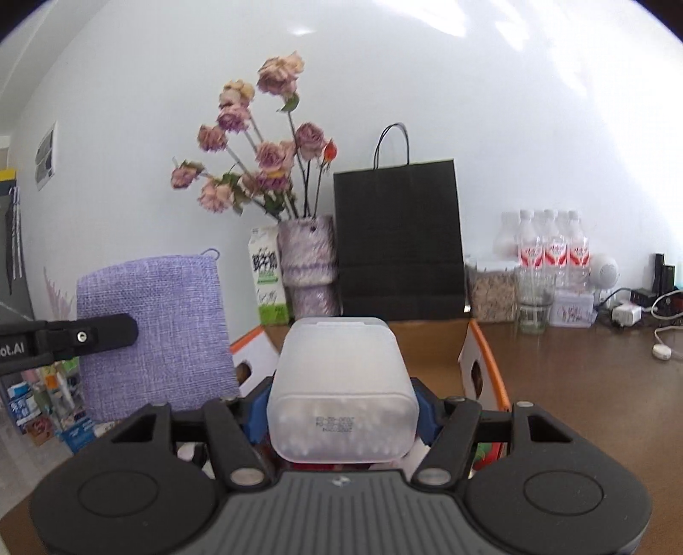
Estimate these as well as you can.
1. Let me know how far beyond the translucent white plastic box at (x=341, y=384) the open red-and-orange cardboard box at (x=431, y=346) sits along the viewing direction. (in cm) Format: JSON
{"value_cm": 34.1}
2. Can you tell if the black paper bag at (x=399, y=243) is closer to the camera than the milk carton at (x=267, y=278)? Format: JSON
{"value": true}
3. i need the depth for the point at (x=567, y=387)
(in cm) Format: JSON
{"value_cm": 33.3}
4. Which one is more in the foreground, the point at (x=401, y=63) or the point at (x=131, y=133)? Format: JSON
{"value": "point at (x=401, y=63)"}
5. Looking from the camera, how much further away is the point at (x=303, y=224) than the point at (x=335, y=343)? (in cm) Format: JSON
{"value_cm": 50.8}
